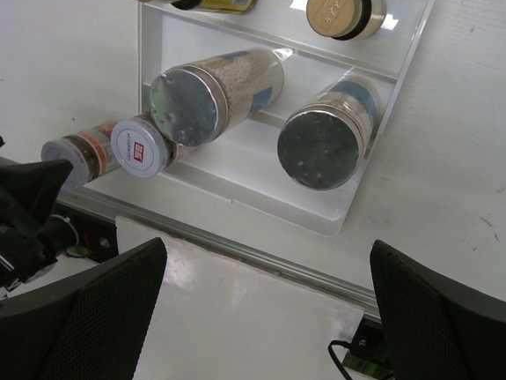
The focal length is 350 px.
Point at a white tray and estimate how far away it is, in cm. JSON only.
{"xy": [238, 167], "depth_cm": 43.3}
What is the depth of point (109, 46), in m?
0.42
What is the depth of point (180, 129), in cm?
25.6
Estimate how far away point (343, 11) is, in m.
0.19
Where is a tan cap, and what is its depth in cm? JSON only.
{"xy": [333, 10], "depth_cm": 18.8}
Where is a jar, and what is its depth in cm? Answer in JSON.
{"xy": [206, 96], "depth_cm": 23.8}
